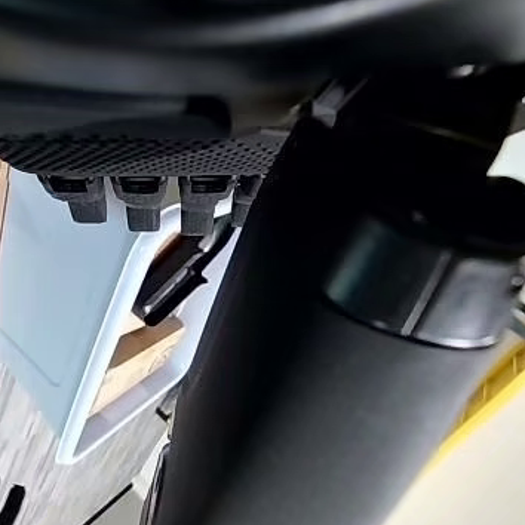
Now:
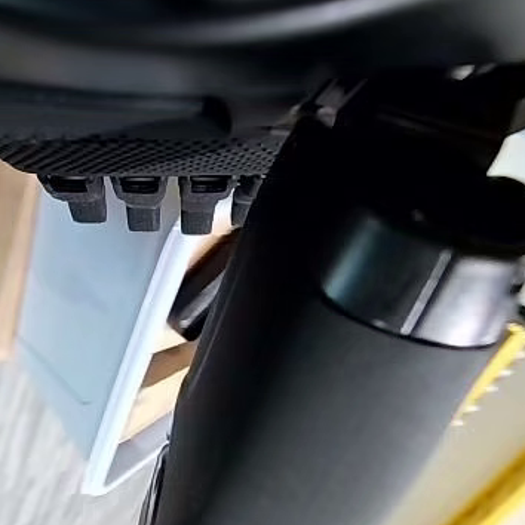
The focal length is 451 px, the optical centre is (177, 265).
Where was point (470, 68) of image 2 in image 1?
on the gripper
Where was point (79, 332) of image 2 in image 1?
[51, 322]
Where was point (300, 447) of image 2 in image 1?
on the gripper
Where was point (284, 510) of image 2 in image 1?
on the gripper
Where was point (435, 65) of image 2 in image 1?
on the gripper
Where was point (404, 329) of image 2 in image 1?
on the gripper
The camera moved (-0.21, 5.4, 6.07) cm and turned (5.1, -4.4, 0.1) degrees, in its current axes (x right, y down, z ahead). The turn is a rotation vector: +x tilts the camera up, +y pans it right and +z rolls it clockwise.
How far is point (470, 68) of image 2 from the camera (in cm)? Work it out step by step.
In image 1: it moves with the camera, so can't triangulate
Depth ≈ 4.8 cm
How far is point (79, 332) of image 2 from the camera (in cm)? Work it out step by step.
In image 1: (51, 322)
Lens distortion: small
Corrected for the turn = (51, 322) rotated by (-5.1, 4.4, -0.1) degrees = (86, 362)
Shift in y = 362 − 332 = 30 px
Pixels from centre = 362 − 265 = 97 px
Depth = (focal length × move down − pixels from centre × move ahead) / shift = (451 × 5.4 − 97 × 6.07) / 30 = (2435.4 − 588.79) / 30 = 1846.61 / 30 = 61.6 cm
